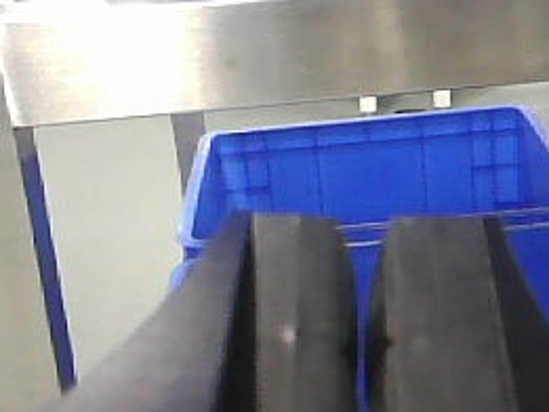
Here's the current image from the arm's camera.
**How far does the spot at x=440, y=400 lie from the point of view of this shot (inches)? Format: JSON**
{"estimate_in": 3.4}

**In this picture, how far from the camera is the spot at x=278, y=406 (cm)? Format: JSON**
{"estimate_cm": 9.3}

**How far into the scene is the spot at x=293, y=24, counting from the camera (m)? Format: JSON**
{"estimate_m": 0.523}

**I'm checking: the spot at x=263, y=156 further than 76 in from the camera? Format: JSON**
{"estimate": false}

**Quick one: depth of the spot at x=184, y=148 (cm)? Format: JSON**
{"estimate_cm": 130.4}

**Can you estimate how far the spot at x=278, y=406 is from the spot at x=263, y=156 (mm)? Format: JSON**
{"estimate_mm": 1207}

